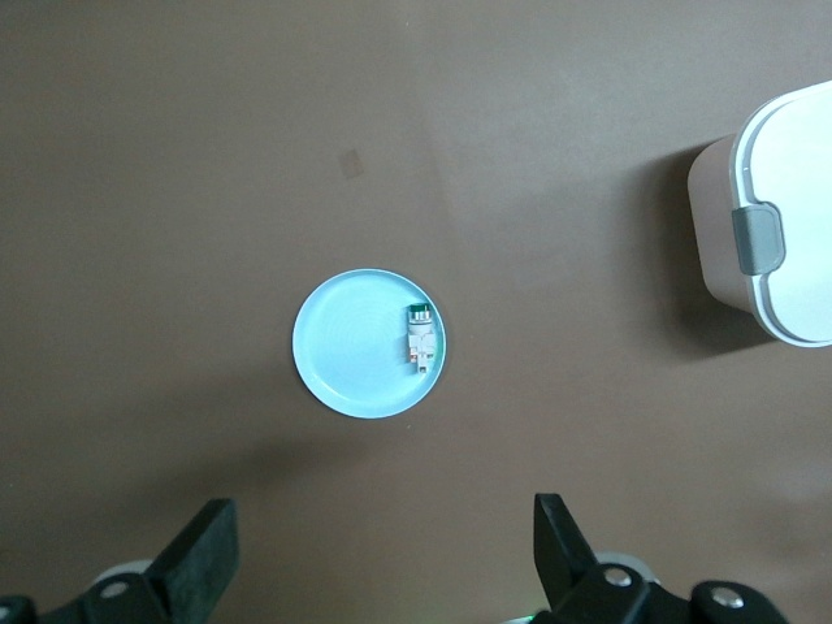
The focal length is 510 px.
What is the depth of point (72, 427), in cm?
63.7
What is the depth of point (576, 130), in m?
0.588
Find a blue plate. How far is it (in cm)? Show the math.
Position in the image: (351, 325)
Edge pixels: (293, 343), (445, 343)
Size in the image = 445 − 293 = 152 px
Actual size ≈ 18.5 cm
Depth = focal length × actual size / size in the image = 510 × 18.5 / 152 = 62.1 cm
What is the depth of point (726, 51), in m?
0.576
